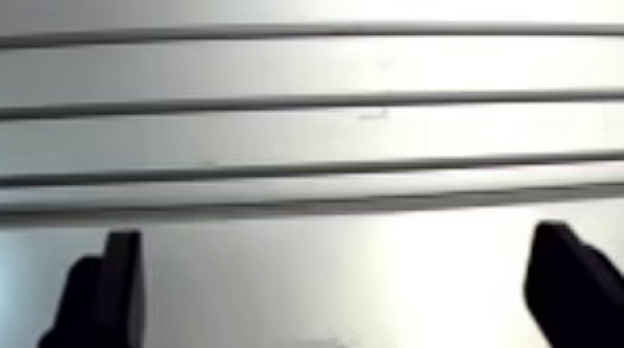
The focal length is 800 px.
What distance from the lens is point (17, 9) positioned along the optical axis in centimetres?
48.4

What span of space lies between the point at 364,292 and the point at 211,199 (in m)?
0.138

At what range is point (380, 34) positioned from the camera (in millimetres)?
535

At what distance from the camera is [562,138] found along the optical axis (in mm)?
589

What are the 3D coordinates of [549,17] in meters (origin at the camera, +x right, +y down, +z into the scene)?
(0.172, -0.110, 0.548)

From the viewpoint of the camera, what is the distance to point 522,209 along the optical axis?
596 mm

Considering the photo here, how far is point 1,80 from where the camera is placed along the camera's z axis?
0.500 m

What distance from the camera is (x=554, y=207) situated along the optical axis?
599mm

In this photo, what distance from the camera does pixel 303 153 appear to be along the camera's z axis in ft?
1.827

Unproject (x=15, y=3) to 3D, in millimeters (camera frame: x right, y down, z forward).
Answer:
(-189, -111, 482)

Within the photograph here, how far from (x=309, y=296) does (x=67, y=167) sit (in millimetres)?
201

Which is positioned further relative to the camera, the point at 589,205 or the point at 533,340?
the point at 533,340

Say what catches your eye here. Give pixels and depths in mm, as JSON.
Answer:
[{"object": "slotted table", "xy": [236, 88], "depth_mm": 531}, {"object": "smooth plate", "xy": [362, 265], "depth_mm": 591}]

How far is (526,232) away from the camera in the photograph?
0.605m

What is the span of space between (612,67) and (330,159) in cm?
22.6

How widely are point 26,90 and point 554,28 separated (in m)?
0.373

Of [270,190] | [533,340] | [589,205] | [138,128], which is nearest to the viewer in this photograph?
[138,128]

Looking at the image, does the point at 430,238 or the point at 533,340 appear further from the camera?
the point at 533,340
